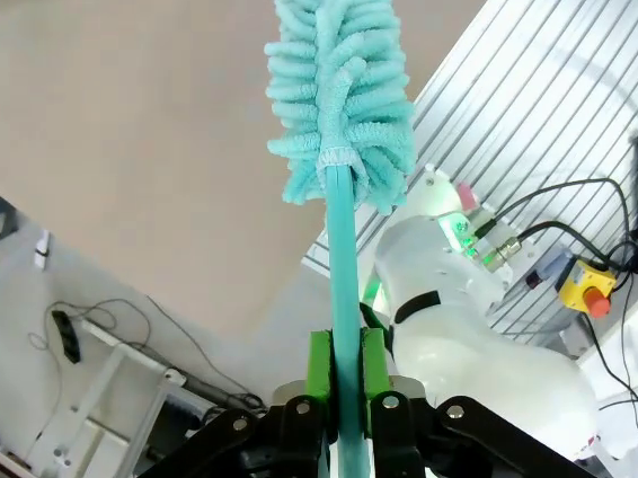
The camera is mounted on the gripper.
distant one of the spot at column 85, row 170, the spot at column 77, row 69: The spot at column 85, row 170
the spot at column 298, row 236 compared to the spot at column 396, row 246, nearer: The spot at column 298, row 236
